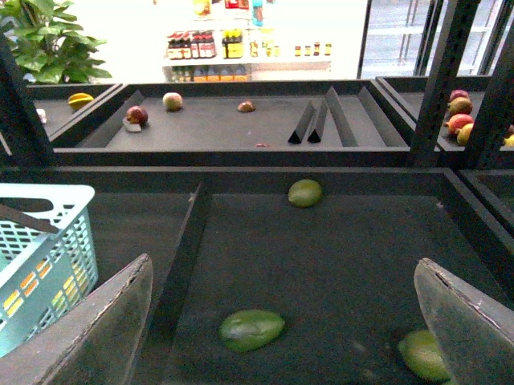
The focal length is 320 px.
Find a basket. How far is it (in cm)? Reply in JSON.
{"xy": [36, 258], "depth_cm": 40.4}
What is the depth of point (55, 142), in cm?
100.0
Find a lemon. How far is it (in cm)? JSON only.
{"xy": [306, 192], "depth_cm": 78.6}
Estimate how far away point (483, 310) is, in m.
0.074
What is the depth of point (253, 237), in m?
0.718
